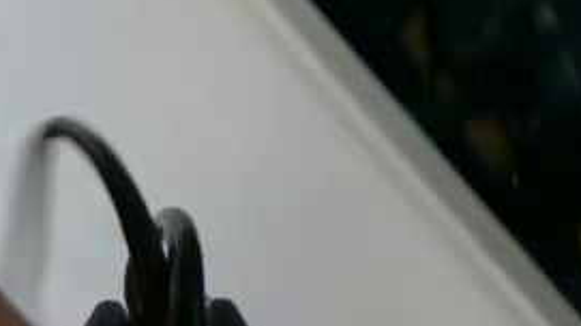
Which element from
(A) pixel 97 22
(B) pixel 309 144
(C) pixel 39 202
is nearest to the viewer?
(A) pixel 97 22

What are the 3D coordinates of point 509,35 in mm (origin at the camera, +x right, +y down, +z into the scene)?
(662, -400, 2269)

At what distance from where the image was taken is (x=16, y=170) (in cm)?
55.3

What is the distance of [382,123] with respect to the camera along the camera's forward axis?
0.53 meters

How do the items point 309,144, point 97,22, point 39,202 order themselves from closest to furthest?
point 97,22
point 309,144
point 39,202

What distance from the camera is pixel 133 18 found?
48.9 cm

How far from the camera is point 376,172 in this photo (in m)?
0.53

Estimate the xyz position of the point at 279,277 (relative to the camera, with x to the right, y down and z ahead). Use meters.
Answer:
(-0.012, 0.091, 0.579)

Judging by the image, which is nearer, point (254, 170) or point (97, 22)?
point (97, 22)

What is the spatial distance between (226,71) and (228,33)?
2.9 cm

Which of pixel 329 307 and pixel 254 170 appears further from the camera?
pixel 329 307

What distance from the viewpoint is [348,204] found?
21.48 inches

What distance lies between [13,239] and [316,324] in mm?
267

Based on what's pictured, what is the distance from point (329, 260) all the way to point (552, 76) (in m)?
1.94

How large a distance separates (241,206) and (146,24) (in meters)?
0.16

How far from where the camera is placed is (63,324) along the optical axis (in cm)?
62.6

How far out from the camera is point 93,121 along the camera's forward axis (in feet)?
1.73

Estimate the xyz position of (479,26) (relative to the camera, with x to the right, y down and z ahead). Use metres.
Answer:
(0.573, -0.428, 2.264)

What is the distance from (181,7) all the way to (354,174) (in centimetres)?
17.8

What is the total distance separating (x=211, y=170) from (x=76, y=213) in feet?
0.41

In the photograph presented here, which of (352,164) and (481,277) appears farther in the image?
(481,277)

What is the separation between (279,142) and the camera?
1.726ft

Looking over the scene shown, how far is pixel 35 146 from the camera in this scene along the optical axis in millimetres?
541
